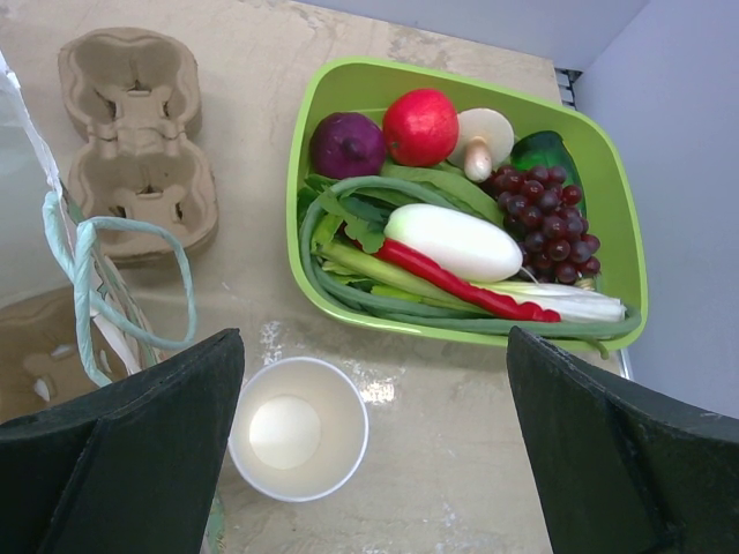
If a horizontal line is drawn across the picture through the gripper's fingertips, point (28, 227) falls above it.
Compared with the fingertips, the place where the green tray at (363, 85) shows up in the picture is higher.
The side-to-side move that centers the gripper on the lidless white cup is 6.4 cm to the left.
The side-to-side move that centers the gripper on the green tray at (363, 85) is 1.5 cm to the left.
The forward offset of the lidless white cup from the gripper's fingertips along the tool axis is 7.1 cm.
